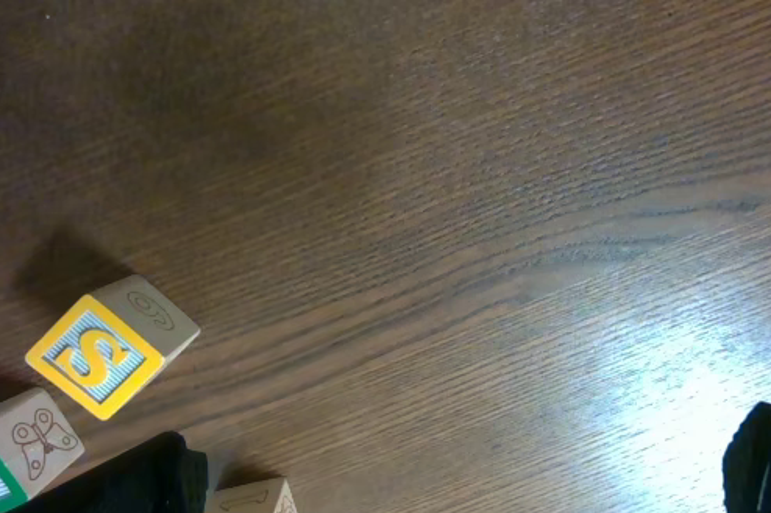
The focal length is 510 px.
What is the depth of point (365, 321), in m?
0.191
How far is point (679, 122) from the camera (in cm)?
18.5
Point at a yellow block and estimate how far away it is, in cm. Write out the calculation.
Location: (91, 356)
Endpoints: (56, 325), (134, 393)
Size in the image = √((134 - 56)² + (393 - 325)²) = 103 px
Real size ≈ 3.1 cm
Distance from the camera = focal length · real size / size in the image = 510 · 3.1 / 103 = 15.3 cm
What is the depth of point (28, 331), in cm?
18.1
